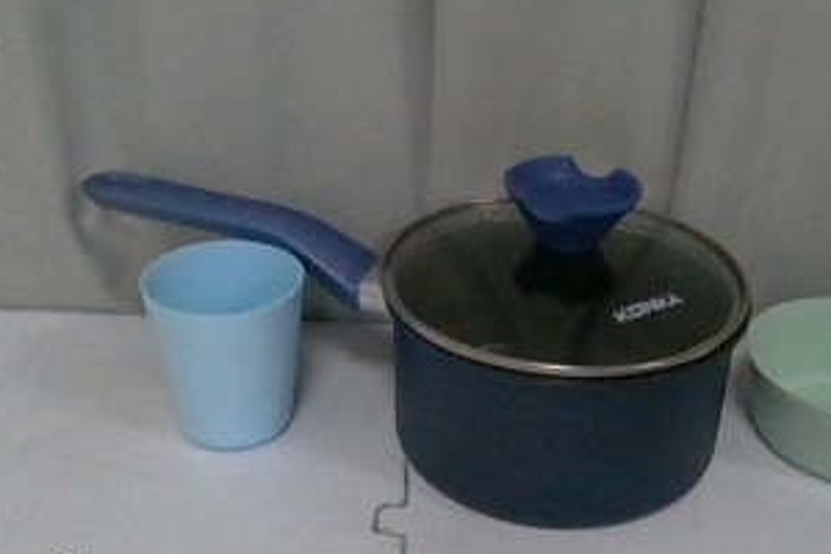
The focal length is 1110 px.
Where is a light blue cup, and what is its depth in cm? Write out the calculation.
Pixel: (245, 397)
Opposite edges: (221, 242), (221, 447)
Span in pixels = 447 − 242 = 205 px
Physical span ≈ 10.3 cm
Distance from the camera = focal length × physical span / span in pixels = 1110 × 10.3 / 205 = 55.8 cm
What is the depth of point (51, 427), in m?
0.56
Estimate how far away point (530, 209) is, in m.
0.49
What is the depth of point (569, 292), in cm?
49.8
